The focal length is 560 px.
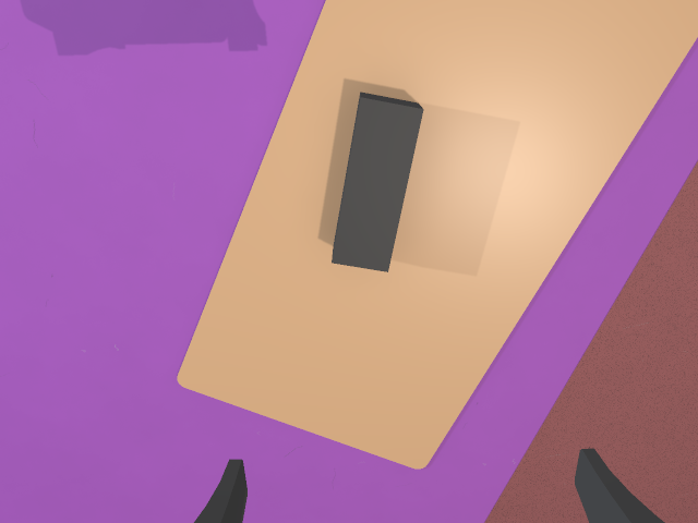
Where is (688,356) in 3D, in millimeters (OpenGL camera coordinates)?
(797, -224, -1298)

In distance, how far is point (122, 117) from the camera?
409 millimetres

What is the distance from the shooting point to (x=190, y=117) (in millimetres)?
408

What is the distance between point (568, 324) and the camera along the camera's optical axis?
47.0 centimetres

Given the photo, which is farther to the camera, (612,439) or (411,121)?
(612,439)

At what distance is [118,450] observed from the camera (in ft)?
1.72

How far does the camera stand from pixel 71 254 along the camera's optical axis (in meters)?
0.45

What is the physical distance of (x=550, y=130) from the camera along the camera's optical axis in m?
0.41

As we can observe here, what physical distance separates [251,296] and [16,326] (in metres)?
0.20

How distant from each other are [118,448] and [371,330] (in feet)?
0.85

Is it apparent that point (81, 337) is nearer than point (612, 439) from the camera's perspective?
Yes

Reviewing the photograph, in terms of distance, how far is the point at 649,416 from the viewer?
136.4cm

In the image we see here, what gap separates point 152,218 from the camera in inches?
17.24

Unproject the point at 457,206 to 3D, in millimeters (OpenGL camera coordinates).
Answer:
(83, 42, -429)

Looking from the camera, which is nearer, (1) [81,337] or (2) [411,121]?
(2) [411,121]

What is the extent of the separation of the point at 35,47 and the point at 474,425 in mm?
457

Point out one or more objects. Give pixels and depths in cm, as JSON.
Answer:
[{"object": "block", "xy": [375, 181], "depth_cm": 38.8}]

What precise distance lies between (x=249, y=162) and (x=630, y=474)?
1434 millimetres
